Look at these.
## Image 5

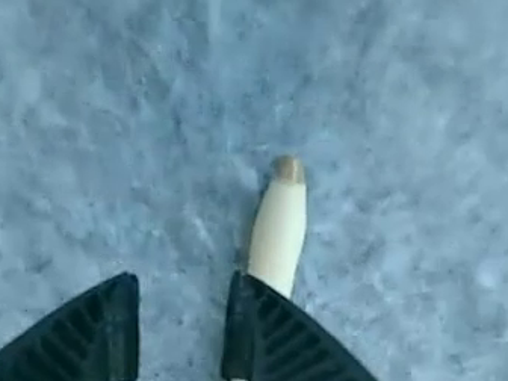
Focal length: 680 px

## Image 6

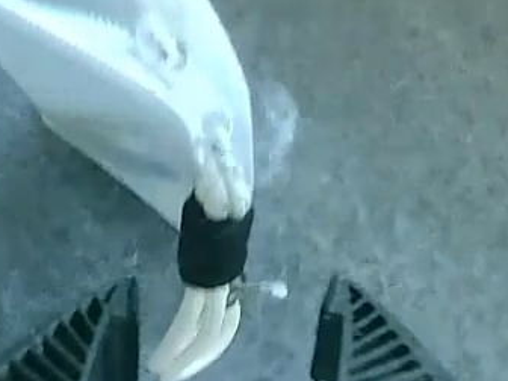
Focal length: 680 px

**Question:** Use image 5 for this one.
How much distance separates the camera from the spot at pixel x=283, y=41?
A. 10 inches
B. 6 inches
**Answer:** B.

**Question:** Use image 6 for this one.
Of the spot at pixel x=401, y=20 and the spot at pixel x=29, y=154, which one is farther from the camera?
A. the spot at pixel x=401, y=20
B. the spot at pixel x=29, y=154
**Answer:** A.

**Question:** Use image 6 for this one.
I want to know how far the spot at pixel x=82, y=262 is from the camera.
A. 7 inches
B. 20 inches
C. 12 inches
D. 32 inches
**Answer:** C.

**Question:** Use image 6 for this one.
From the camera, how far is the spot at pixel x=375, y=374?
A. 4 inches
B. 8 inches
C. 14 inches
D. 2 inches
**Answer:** A.

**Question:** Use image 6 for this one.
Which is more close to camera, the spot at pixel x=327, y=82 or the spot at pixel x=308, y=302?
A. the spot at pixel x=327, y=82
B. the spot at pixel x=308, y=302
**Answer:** B.

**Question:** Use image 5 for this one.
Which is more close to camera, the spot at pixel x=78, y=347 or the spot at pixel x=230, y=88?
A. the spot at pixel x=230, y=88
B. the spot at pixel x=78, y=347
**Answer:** B.

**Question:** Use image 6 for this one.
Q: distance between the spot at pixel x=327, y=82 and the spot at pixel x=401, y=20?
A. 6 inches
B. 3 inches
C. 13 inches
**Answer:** B.

